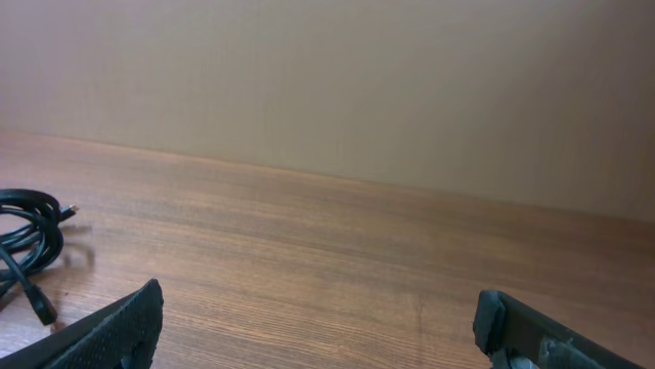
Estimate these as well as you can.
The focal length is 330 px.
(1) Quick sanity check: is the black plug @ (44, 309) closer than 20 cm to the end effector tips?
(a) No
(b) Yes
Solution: a
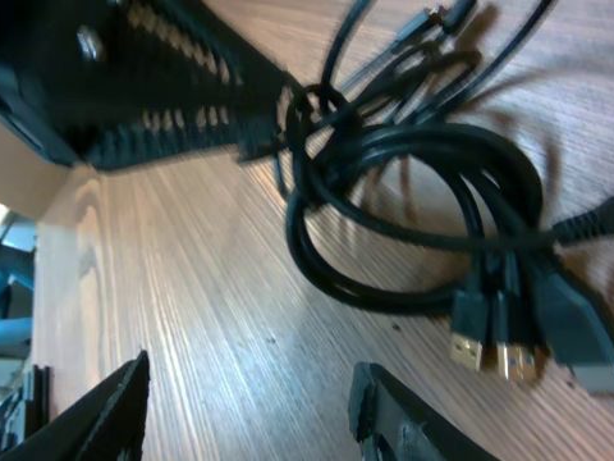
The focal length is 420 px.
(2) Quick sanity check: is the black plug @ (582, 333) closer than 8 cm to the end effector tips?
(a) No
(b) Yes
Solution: a
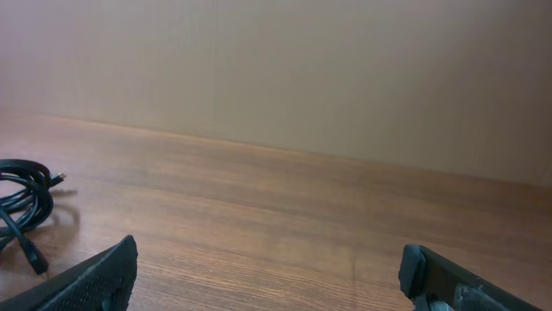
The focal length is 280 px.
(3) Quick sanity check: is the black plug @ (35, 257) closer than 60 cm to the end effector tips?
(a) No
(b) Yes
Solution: b
